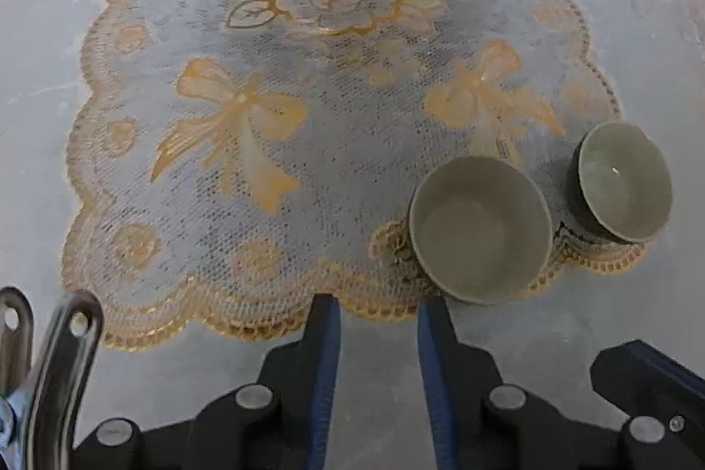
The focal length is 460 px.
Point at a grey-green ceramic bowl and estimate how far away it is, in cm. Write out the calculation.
Pixel: (478, 215)
Edge pixels: (455, 159), (506, 299)
Span in the image = √((506 − 455)² + (299 − 159)²) = 149 px
Actual span ≈ 5.8 cm
Depth = focal length × actual span / span in the image = 460 × 5.8 / 149 = 17.9 cm
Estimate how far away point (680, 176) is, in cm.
23.6
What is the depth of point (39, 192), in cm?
18.0
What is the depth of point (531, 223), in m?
0.18
